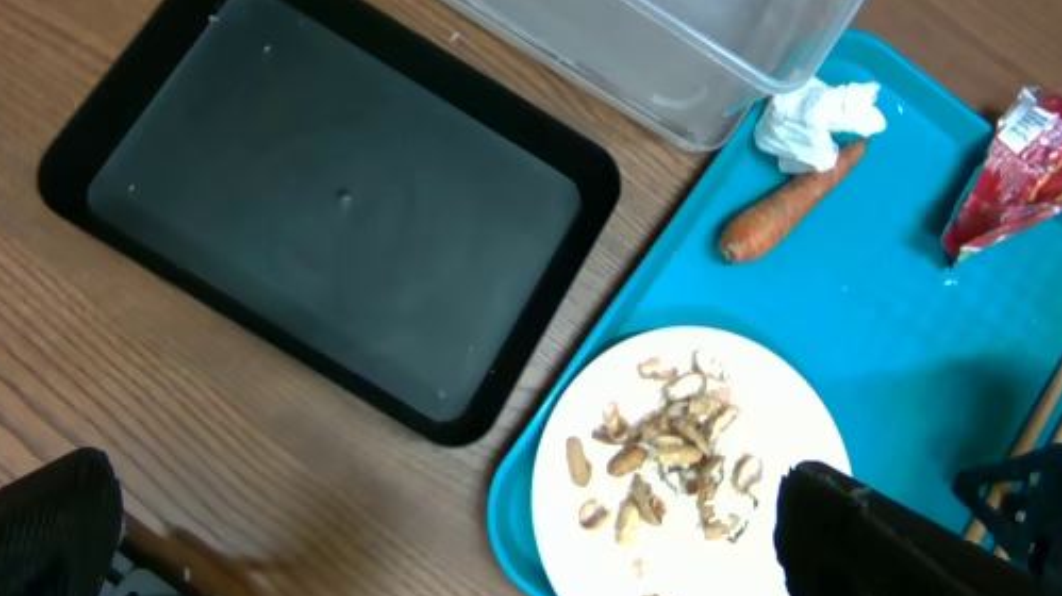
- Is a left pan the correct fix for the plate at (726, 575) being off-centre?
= no
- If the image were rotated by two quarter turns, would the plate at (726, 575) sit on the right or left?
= left
